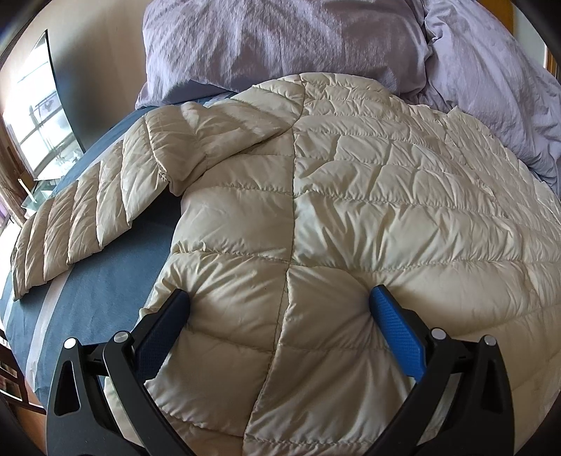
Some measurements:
Camera distance of the blue bed sheet at [105, 281], in cm? A rough figure will do. 12 cm
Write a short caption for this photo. Beige puffer jacket laid out on a bed
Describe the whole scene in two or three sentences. A shiny beige quilted jacket lies across a bed with blue bedding, one sleeve stretched out to the left. Grey pillows rest behind it at the top of the bed. Two black gripper fingers reach into the view from the bottom corners.
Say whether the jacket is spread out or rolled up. Spread out
From the cream quilted puffer jacket at [351, 210], how far is the surface at [171, 72], in cm? A rough figure will do. 39 cm
Say the depth of the cream quilted puffer jacket at [351, 210]. Answer in cm. A rough figure will do. 12 cm
Estimate the camera's range to the surface at [318, 344]. Answer in cm. A rough figure will do. 8 cm
